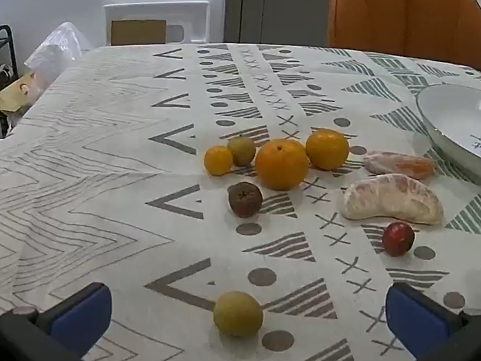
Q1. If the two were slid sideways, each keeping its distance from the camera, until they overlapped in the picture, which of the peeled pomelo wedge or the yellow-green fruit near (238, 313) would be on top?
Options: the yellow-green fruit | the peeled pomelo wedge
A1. the yellow-green fruit

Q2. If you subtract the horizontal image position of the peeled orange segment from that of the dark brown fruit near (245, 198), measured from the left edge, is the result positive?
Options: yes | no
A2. no

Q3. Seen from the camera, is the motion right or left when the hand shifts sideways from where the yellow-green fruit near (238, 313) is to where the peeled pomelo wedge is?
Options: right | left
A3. right

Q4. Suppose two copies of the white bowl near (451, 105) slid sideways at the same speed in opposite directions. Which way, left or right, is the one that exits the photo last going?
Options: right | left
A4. left

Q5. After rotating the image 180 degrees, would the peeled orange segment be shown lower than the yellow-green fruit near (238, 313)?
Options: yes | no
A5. yes

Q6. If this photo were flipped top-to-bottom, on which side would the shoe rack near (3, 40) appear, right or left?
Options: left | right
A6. left

